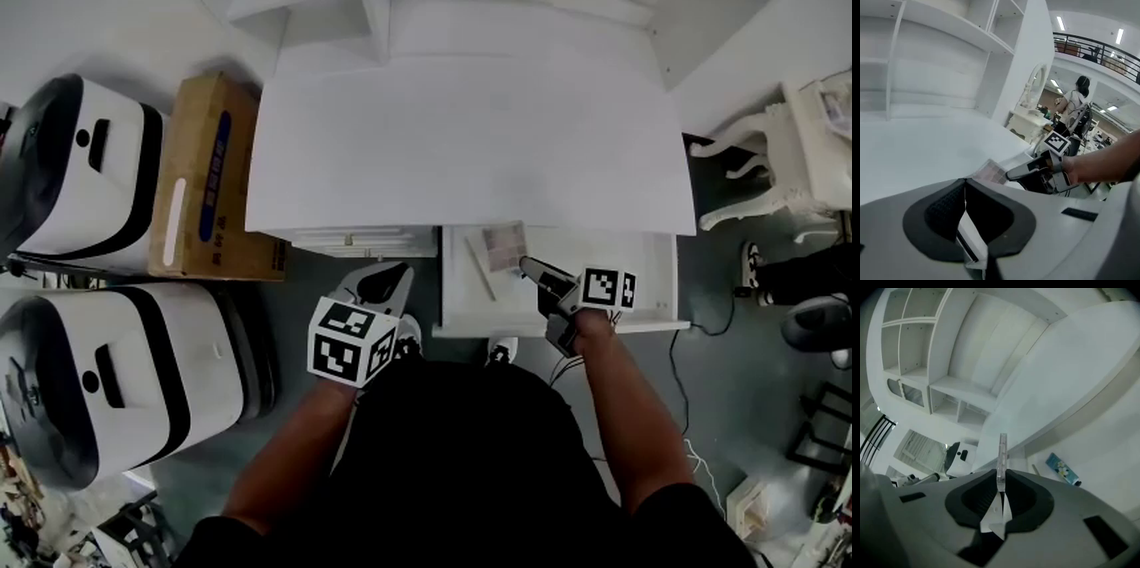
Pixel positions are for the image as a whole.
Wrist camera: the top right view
1. Say which is nearer to the lens: pixel (1059, 145) or pixel (1029, 50).
pixel (1059, 145)
2. what is distance of pixel (952, 136) to the camera
Use inches.
17.0
3. Pixel (876, 69) — depth (inches)?
9.5
4. Can you tell how far pixel (884, 45) is from the camera (inches)?
8.3
5. Looking at this photo, what's the depth of pixel (1056, 165) (inches)?
10.9
6. Looking at this photo, what's the depth of pixel (899, 189) (inches)?
6.5
